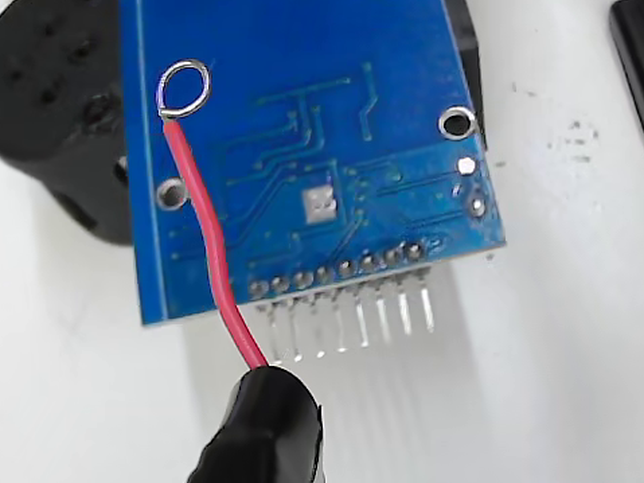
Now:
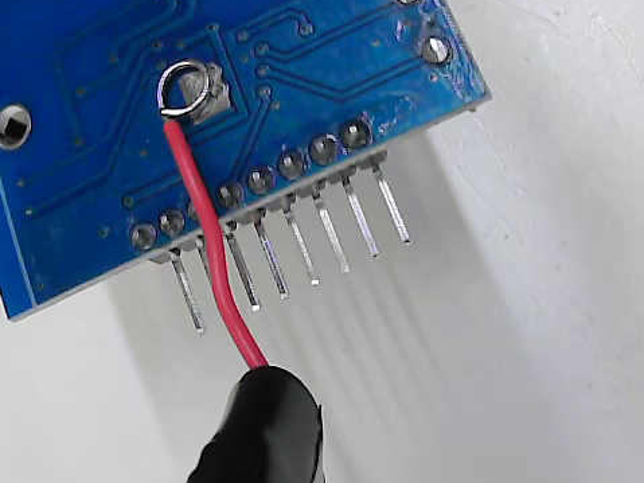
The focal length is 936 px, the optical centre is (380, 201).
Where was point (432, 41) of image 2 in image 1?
[476, 201]
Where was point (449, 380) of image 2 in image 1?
[433, 449]
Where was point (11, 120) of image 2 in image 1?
[172, 188]
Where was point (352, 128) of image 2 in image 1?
[414, 247]
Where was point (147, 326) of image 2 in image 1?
[210, 368]
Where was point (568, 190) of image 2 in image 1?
[548, 328]
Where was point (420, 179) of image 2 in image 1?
[441, 300]
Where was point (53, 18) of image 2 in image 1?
[216, 124]
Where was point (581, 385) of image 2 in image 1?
[530, 471]
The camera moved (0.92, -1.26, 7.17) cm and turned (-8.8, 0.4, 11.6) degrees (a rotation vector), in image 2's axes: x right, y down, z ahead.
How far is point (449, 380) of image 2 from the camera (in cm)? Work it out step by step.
In image 1: (433, 449)
Lens distortion: too large to triangulate
Depth by eye ≈ 20.8 cm
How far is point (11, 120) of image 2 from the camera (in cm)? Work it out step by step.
In image 1: (172, 188)
Lens distortion: too large to triangulate
Depth by eye ≈ 15.1 cm
